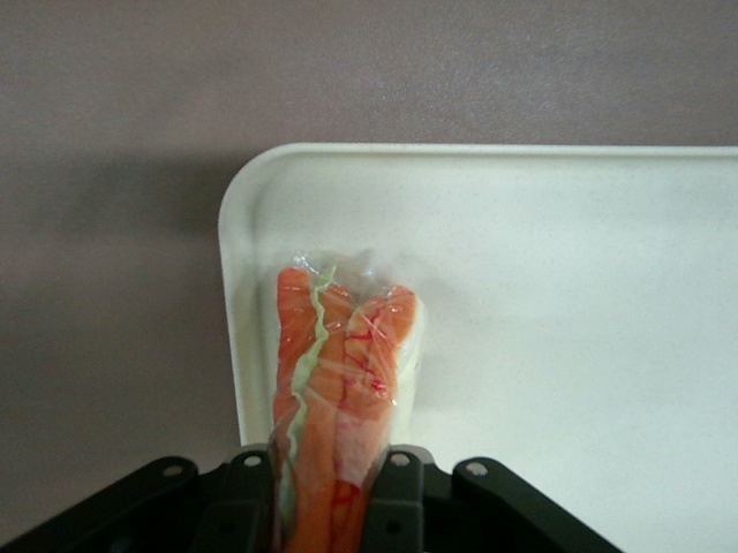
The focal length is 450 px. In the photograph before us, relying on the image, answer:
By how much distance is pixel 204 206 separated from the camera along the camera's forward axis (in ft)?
0.606

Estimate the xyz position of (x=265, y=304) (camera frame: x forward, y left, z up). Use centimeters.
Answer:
(19.5, 4.6, -1.0)

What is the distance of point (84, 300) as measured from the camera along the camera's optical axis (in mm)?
195

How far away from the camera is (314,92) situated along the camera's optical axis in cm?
17.3

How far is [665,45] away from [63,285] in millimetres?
265

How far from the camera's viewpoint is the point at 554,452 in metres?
0.222

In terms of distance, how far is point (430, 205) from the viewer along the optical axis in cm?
18.4

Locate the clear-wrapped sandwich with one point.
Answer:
[347, 358]

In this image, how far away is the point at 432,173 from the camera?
181 mm

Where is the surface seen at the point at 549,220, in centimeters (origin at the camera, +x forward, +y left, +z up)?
(18.9, -7.5, 2.6)

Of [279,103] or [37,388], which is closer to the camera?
[279,103]

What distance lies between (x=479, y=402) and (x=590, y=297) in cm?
7.0

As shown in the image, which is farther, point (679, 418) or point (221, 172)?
point (679, 418)

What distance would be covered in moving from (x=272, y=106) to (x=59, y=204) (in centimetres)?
9.7

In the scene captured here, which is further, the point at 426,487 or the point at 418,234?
the point at 418,234

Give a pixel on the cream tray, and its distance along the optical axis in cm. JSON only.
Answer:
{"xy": [577, 289], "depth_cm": 19.8}

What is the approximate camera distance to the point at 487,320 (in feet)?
0.656

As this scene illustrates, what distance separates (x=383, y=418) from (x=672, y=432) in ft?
0.582

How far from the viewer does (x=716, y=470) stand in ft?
0.751
